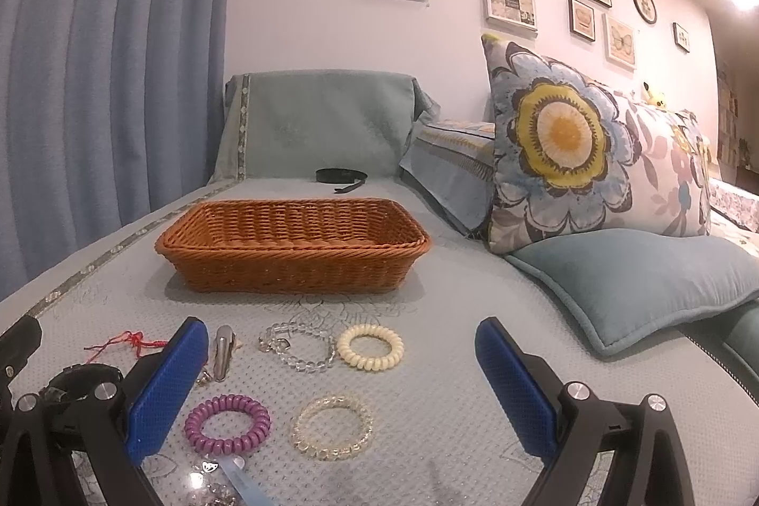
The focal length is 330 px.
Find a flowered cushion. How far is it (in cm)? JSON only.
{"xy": [584, 159], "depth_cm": 40.1}
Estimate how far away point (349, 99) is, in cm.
123.8
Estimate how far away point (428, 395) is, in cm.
21.2
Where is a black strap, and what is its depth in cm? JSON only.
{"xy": [336, 176], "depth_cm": 115.2}
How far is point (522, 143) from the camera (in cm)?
44.2
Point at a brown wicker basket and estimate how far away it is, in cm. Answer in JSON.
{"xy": [336, 231], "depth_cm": 47.6}
